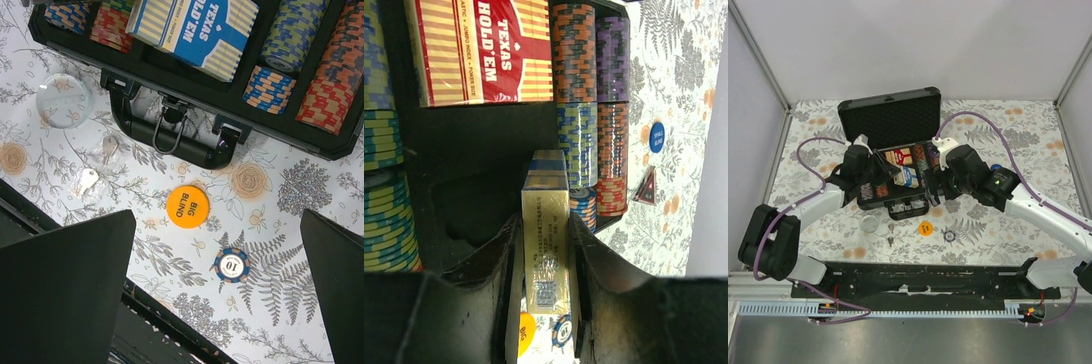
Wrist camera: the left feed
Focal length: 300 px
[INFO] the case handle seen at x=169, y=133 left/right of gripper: Left.
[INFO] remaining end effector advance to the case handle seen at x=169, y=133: 155mm.
